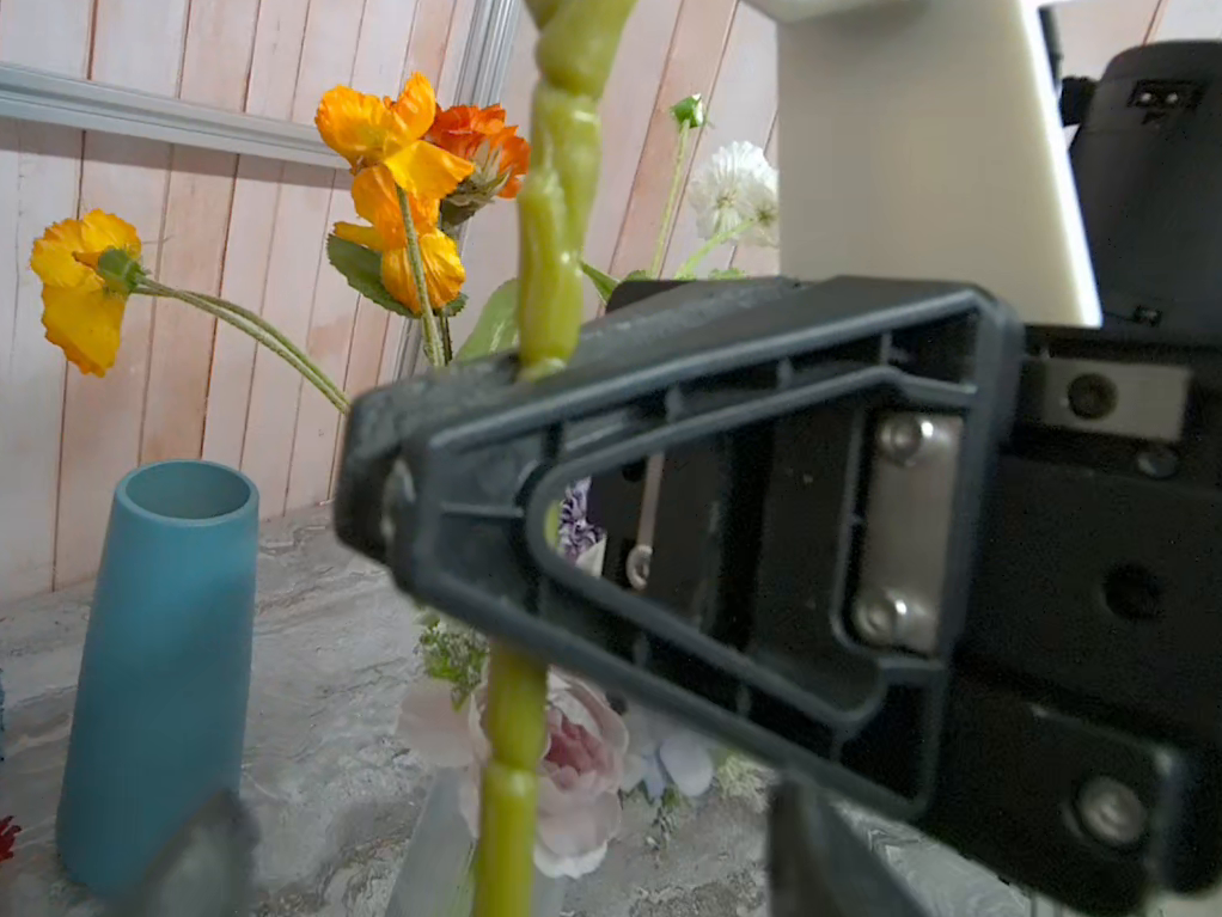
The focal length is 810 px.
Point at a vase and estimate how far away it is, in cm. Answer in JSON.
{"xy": [162, 674], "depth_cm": 41.2}
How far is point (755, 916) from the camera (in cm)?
53.9
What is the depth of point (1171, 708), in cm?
9.4
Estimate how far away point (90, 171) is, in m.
0.62
